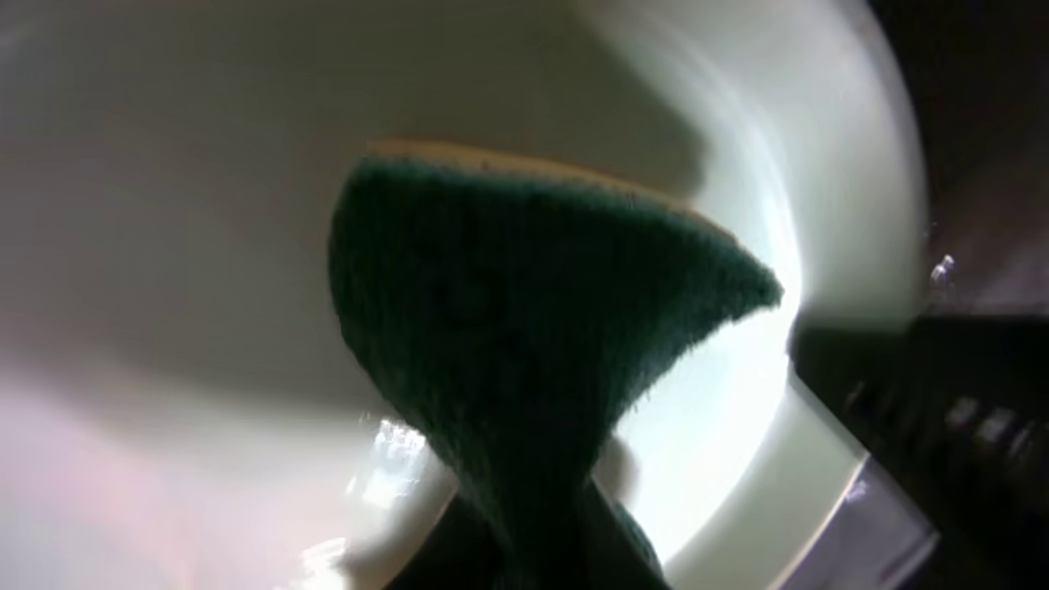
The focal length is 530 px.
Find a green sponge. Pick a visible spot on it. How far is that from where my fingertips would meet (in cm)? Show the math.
Where the fingertips would meet: at (523, 484), depth ~ 9.5 cm
Green sponge: at (533, 284), depth ~ 6.9 cm
Ahead = object depth - fingertip depth = 6.9 - 9.5 = -2.6 cm
Right of the fingertips ~ 0.2 cm
Down from the fingertips ~ -3.5 cm
Distance = sqrt(ahead**2 + right**2 + down**2) = sqrt((-2.6)**2 + 0.2**2 + (-3.5)**2) = 4.4 cm
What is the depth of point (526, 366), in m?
0.07
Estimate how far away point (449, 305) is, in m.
0.07
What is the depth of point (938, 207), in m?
0.12
